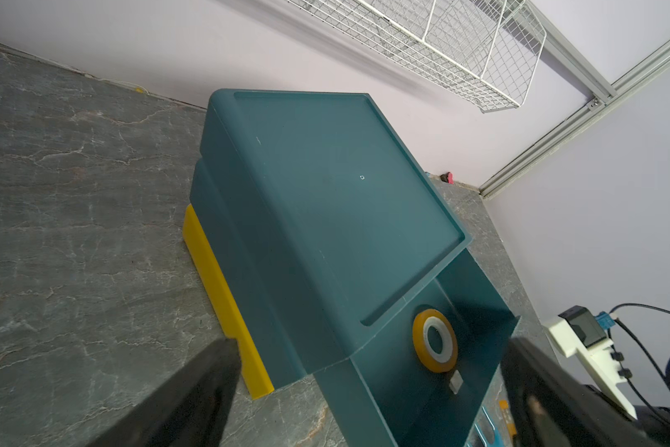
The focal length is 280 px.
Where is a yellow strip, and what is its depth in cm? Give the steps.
Position in the image: (255, 375)
Opposite edges: (185, 215), (263, 395)
Apparent size = √((263 - 185)² + (395 - 215)²) = 196 px
Actual size ≈ 19.8 cm
Depth = focal length × actual size / apparent size = 280 × 19.8 / 196 = 28.3 cm
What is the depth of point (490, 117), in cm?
70.6
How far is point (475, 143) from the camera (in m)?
0.769
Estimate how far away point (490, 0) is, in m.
0.444
